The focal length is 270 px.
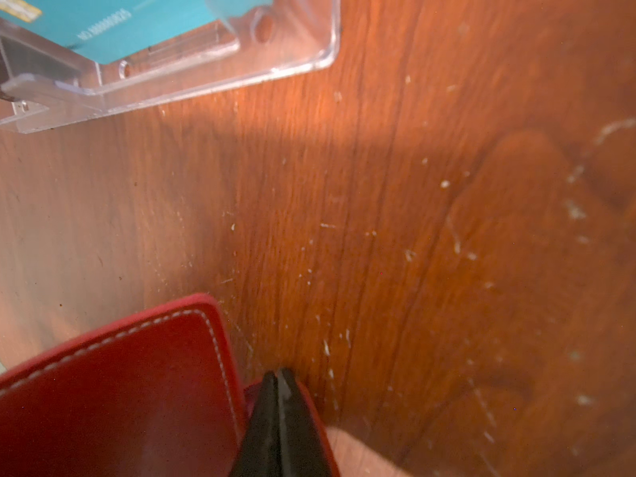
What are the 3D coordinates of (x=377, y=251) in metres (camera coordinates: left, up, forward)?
(-0.015, -0.003, 0.072)

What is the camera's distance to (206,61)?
0.075 metres

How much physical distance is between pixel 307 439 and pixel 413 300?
4.1 centimetres

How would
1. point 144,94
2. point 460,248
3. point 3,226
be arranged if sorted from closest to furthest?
point 460,248 < point 144,94 < point 3,226

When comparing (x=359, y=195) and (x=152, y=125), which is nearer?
(x=359, y=195)

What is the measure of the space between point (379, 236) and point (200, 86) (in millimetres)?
68

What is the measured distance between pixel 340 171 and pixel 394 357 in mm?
49

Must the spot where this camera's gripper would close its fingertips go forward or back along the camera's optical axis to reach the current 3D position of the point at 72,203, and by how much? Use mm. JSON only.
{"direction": "forward", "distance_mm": 35}

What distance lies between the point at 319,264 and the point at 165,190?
0.067 m

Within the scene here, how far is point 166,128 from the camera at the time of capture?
8.9cm

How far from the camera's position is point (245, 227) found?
8.6cm

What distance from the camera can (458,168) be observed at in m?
0.061

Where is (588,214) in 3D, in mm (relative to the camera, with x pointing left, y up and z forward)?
(-48, 4, 56)

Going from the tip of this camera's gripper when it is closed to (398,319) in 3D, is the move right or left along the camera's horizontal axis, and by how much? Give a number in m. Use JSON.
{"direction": "right", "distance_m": 0.036}

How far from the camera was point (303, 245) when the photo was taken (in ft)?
0.262

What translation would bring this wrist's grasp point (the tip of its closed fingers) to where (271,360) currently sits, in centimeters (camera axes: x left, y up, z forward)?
(0.2, 0.7, 0.3)

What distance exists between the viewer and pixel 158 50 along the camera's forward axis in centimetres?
8.1

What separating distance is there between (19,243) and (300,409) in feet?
0.846

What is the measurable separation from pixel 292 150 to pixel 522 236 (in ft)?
0.178

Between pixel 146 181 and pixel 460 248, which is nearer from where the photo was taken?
pixel 460 248

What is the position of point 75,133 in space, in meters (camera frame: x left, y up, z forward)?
(0.118, 0.048, 0.113)

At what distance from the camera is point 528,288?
2.44 inches

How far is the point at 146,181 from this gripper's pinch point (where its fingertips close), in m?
0.089

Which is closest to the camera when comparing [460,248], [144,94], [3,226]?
[460,248]

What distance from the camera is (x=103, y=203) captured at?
4.61 inches

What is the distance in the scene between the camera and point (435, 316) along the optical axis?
0.070m
